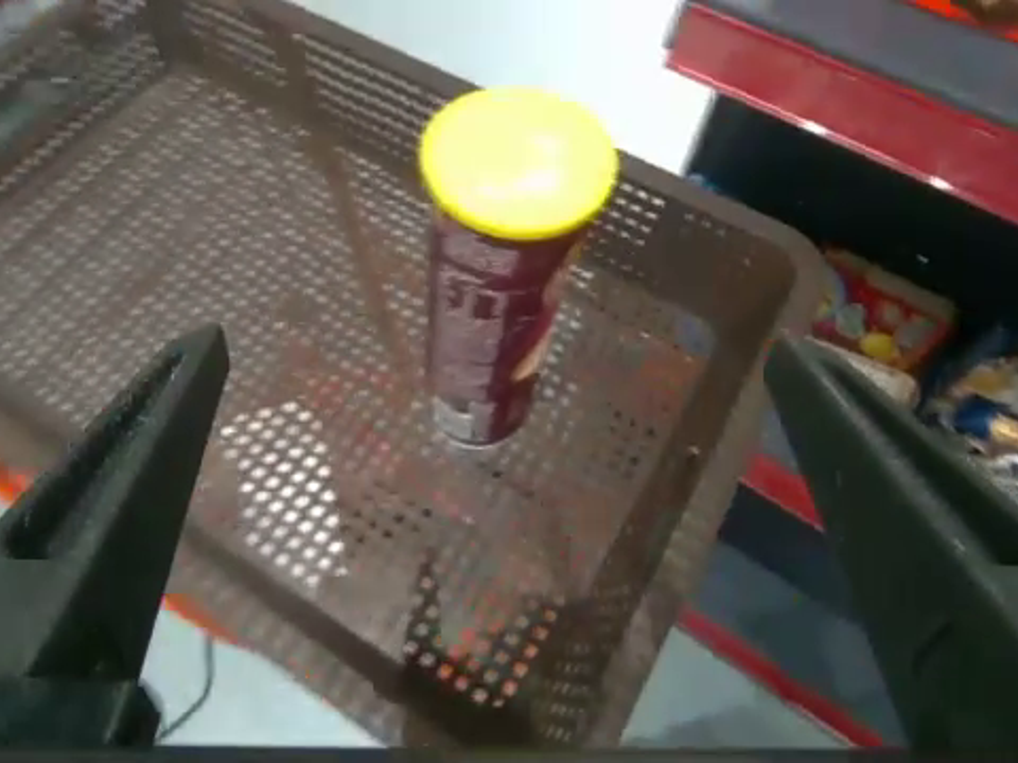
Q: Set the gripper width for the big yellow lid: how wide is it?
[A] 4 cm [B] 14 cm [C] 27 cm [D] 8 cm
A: D
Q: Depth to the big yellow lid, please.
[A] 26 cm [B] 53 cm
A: A
